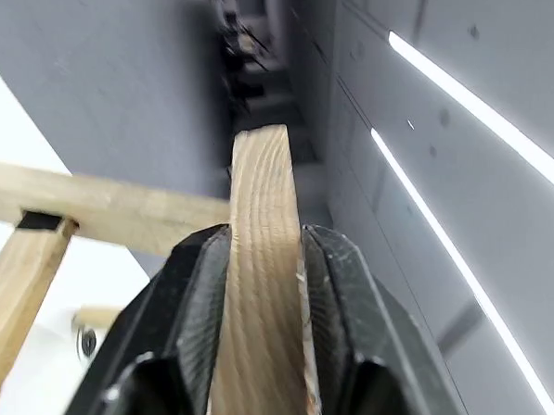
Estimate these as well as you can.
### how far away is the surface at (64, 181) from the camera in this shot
Approximately 14.4 cm.

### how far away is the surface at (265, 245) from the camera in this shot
Approximately 10.3 cm.

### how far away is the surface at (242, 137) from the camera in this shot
Approximately 13.3 cm.

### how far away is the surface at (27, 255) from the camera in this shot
Approximately 13.1 cm.

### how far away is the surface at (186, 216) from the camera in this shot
Approximately 13.4 cm.

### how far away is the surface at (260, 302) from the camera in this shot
Approximately 9.0 cm.

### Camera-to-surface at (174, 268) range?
Approximately 6.7 cm.

